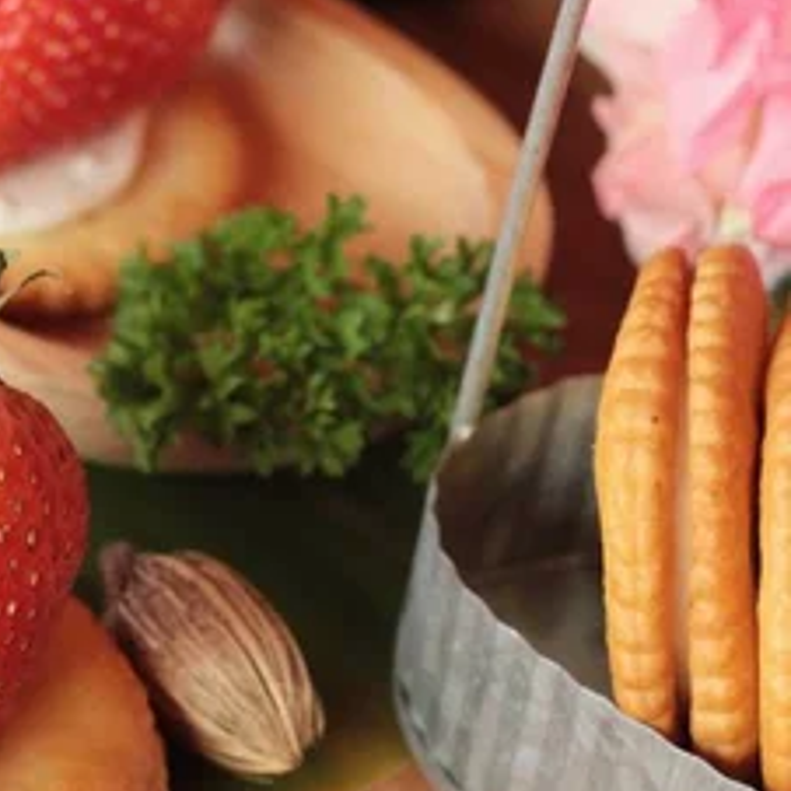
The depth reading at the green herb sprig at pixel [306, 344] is 0.462 m.
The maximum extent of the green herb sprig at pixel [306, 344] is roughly 0.044 m.
